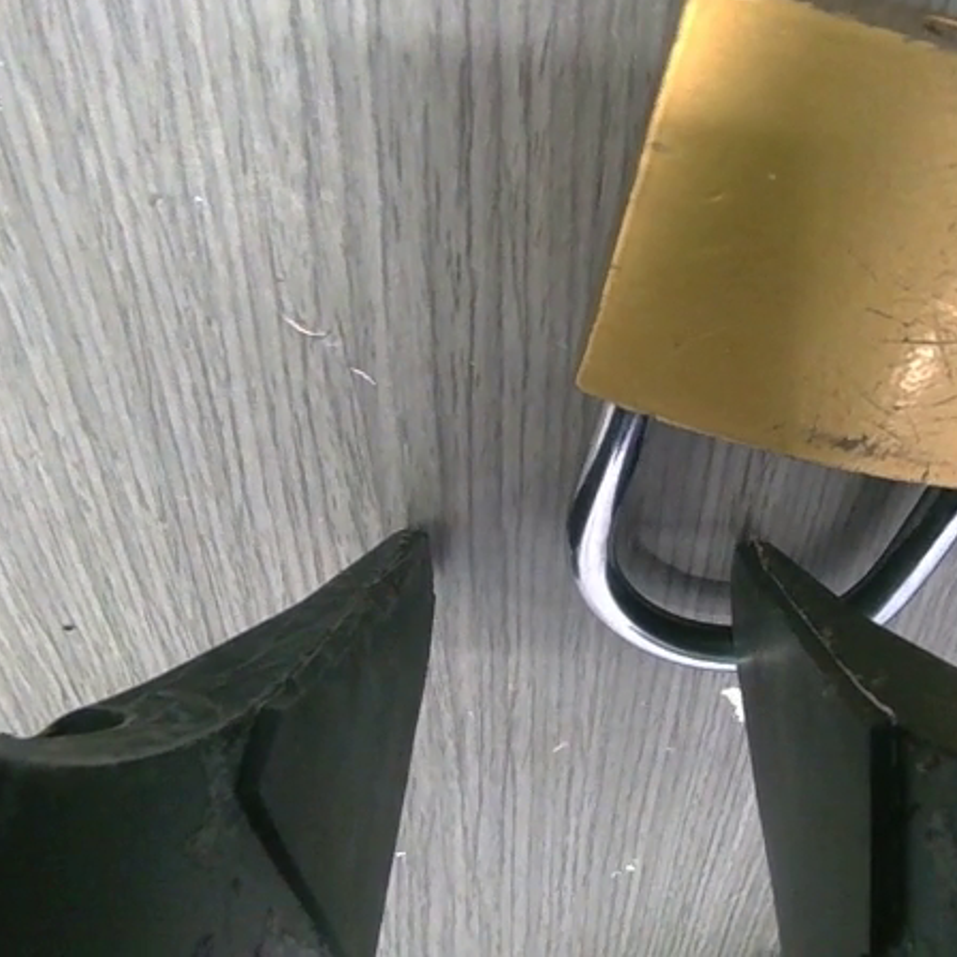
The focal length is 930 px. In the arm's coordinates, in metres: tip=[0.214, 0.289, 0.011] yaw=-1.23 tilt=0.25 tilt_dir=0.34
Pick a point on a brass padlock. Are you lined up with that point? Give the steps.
Brass padlock: pixel (943, 214)
Spot straight below the gripper: (580, 551)
Offset right in the picture ≈ 0.038 m
Offset up in the picture ≈ 0.065 m
Picture right, in the arm's axes = (cos(yaw), sin(yaw)) = (cos(-1.23), sin(-1.23)) = (0.334, -0.942)
Picture up, in the arm's axes = (-sin(yaw), cos(yaw)) = (0.942, 0.334)
Move = offset right · picture right + offset up · picture up = 0.038 · (0.334, -0.942) + 0.065 · (0.942, 0.334) = (0.074, -0.014) m
Goal = tip + move = (0.214, 0.289) + (0.074, -0.014) = (0.288, 0.275) m
Length of the move = √(0.074² + (-0.014)²) = 0.075 m
Lined up (within 0.02 m)? 0.075 ≥ 0.02, so no
